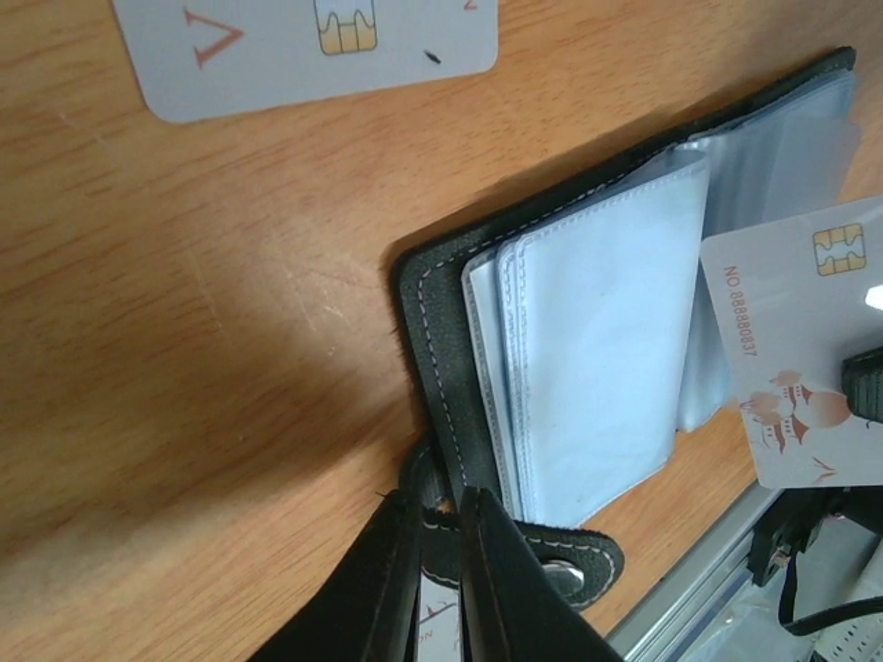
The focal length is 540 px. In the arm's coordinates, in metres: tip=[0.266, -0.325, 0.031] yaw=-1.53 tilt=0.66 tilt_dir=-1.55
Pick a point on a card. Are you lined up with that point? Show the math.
Card: pixel (210, 58)
Spot straight below the gripper: (428, 505)
Error right in the picture ≈ -0.021 m
Error up in the picture ≈ 0.073 m
Picture right, in the arm's axes = (cos(yaw), sin(yaw)) = (cos(-1.53), sin(-1.53)) = (0.041, -0.999)
Picture up, in the arm's axes = (-sin(yaw), cos(yaw)) = (0.999, 0.041)
Move = error right × picture right + error up × picture up = -0.021 × (0.041, -0.999) + 0.073 × (0.999, 0.041) = (0.072, 0.024) m
Goal = tip + move = (0.266, -0.325) + (0.072, 0.024) = (0.338, -0.301) m
Distance to move = √(0.072² + 0.024²) = 0.076 m
Lined up (within 0.02 m)? 0.076 ≥ 0.02, so no
